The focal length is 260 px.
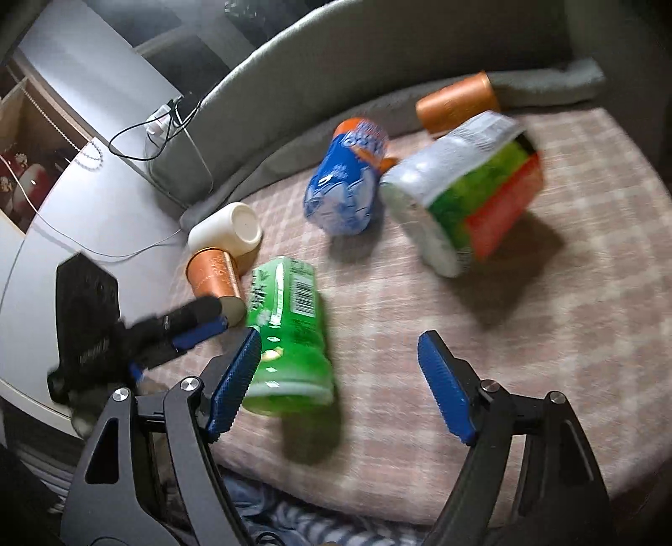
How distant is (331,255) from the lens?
0.258 meters

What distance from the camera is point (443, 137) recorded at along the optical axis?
14.1cm

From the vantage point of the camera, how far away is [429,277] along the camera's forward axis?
0.186 meters

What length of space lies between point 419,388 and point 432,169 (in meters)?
0.133

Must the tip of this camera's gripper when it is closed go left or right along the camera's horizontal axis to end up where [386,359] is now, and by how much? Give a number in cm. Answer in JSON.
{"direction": "right", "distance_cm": 3.3}

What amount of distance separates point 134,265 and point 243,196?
1.090 ft

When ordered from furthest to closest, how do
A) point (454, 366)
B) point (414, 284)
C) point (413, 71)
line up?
point (413, 71) → point (414, 284) → point (454, 366)

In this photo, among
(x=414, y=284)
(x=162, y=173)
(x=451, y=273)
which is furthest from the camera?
(x=162, y=173)

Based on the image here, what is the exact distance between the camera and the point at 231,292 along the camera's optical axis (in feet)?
0.853

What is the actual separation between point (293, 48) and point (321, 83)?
6.6 cm

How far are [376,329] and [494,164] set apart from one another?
0.139 meters

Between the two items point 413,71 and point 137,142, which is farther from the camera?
point 137,142

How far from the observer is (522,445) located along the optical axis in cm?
9.1

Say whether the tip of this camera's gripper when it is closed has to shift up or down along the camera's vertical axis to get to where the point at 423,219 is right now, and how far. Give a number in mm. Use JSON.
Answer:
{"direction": "up", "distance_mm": 61}

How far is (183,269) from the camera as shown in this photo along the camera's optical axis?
1.579 ft

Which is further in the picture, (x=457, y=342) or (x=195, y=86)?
(x=195, y=86)

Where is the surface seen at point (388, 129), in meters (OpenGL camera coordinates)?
(0.065, 0.173, -0.290)

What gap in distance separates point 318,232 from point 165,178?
44.9cm

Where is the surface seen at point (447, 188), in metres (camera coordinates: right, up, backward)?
(0.056, 0.040, -0.120)

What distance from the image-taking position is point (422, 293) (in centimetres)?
18.2

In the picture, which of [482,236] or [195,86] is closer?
[482,236]

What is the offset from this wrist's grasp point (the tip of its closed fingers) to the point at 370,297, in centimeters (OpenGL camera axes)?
(2.6, 1.2, -7.7)

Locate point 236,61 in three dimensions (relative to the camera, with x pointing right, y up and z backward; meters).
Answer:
(-0.436, 0.884, -0.793)

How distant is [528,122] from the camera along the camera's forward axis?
19.3cm

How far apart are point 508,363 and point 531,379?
0.78 inches

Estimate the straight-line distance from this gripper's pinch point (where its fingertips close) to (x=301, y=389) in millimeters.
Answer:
42

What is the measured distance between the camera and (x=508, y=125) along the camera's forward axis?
0.118m
